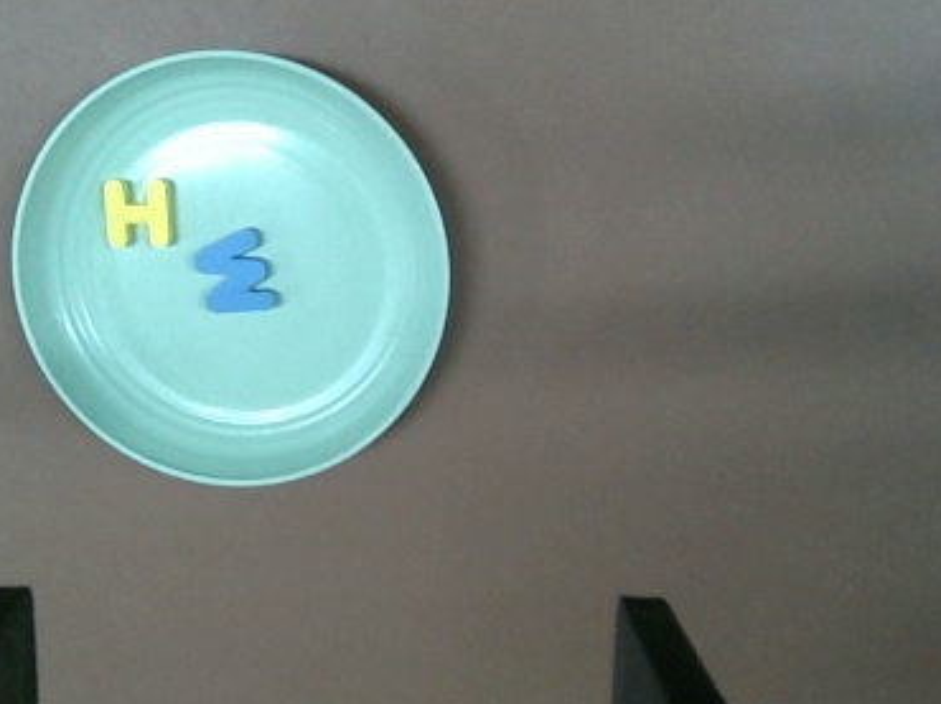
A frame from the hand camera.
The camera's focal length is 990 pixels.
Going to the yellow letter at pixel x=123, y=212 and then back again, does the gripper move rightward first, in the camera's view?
no
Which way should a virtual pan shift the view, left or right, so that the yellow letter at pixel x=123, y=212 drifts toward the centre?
left
